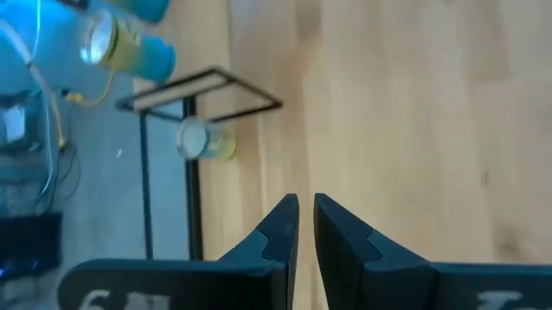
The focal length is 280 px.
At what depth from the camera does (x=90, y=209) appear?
214.0cm

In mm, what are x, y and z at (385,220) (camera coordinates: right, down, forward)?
(156, 91, 406)

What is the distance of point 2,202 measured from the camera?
7.944 feet

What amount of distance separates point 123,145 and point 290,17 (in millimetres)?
1899

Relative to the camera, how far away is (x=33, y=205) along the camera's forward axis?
98.65 inches

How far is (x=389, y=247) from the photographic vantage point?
64mm

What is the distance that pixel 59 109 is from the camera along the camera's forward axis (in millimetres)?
2456

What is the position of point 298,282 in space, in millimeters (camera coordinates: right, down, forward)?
(34, 207, 461)

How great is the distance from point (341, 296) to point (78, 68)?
9.817ft

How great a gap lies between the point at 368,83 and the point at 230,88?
0.865ft

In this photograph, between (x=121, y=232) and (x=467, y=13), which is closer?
(x=467, y=13)

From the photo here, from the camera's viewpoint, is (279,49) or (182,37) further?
(279,49)

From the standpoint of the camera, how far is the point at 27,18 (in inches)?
112.60

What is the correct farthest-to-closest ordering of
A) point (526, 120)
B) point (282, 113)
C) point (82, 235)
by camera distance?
point (82, 235) → point (282, 113) → point (526, 120)

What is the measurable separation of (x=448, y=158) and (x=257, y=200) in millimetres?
307

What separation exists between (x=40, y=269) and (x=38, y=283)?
0.931 ft

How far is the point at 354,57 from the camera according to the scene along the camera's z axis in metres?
0.440

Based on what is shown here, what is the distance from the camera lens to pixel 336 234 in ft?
0.245

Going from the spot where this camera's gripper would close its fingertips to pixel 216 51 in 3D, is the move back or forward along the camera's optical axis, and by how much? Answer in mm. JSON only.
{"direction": "forward", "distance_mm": 272}

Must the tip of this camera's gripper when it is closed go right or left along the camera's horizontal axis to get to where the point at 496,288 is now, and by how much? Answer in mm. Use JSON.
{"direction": "right", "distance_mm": 18}

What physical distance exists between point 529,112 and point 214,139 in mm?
433

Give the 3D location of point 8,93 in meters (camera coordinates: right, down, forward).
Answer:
(-2.860, -0.684, 2.929)

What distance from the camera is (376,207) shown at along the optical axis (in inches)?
16.23

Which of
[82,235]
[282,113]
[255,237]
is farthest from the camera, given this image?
[82,235]

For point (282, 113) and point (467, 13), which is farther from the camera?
point (282, 113)

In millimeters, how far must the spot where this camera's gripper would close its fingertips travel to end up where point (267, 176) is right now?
392

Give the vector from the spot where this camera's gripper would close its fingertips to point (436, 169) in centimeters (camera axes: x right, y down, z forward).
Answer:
(20.6, -0.4, 27.0)
